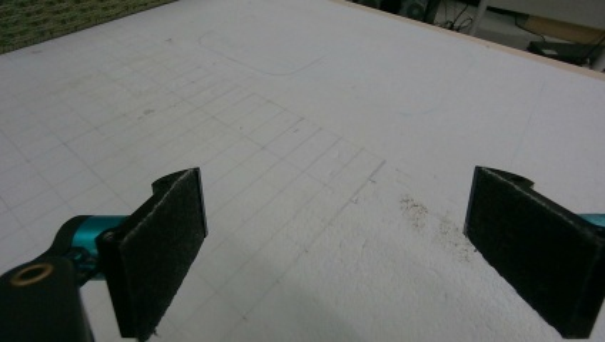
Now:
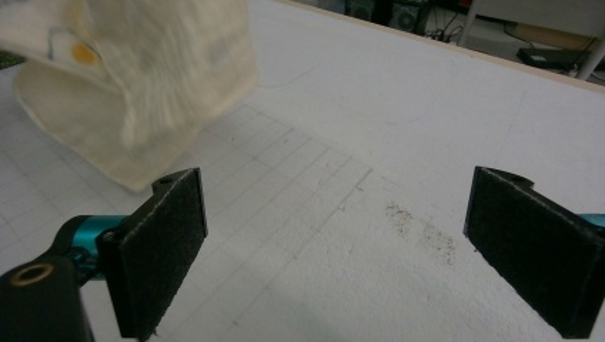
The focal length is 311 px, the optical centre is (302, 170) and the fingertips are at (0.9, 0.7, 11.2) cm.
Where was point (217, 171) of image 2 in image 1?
[226, 160]
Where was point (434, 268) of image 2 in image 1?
[451, 265]
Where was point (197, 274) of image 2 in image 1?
[204, 266]
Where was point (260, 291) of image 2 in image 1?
[270, 285]
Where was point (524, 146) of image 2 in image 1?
[543, 139]
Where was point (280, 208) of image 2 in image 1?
[290, 200]
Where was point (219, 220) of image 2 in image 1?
[227, 210]
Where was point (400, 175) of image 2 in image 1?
[414, 168]
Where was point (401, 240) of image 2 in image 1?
[416, 234]
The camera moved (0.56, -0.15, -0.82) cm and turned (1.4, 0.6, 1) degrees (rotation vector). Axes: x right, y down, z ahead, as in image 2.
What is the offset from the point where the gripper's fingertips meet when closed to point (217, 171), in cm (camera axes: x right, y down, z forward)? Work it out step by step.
In image 1: (226, 160)
Lens distortion: small
Without the rotation = (226, 160) rotated by (-1.4, -0.6, -1) degrees = (222, 169)
Disparity in x = 222 - 217 = 5 px, too small to triangulate
Depth by eye ≈ 23.3 cm
Right of the camera = (x - centre x) · depth / focal length = (217 - 302) · 23.3 / 311 = -6.4 cm
Down from the camera = (y - centre y) · depth / focal length = (171 - 170) · 23.3 / 311 = 0.1 cm
Offset = (right, down, depth) - fingertips = (-6.4, 0.1, 23.3) - (0.9, 0.7, 11.2) = (-7.3, -0.6, 12.1) cm
If I closed now, would that point be between the fingertips? no
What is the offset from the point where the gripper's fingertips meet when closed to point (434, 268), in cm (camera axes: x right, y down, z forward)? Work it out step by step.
In image 1: (451, 265)
Lens distortion: small
Without the rotation = (451, 265) rotated by (-1.4, -0.6, -1) degrees = (450, 270)
Disparity in x = 450 - 434 = 16 px
Pixels from centre = 450 - 302 = 148 px
Depth = (focal length · move right - pixels from centre · move ahead) / disparity = (311 · 0.56 - 148 · (-0.82)) / 16 = (174.16 - (-121.36)) / 16 = 295.52 / 16 = 18.5 cm
Right of the camera = (x - centre x) · depth / focal length = (434 - 302) · 18.5 / 311 = 7.9 cm
Down from the camera = (y - centre y) · depth / focal length = (268 - 170) · 18.5 / 311 = 5.8 cm
Offset = (right, down, depth) - fingertips = (7.9, 5.8, 18.5) - (0.9, 0.7, 11.2) = (7.0, 5.1, 7.3) cm
If I closed now, would that point be between the fingertips? no
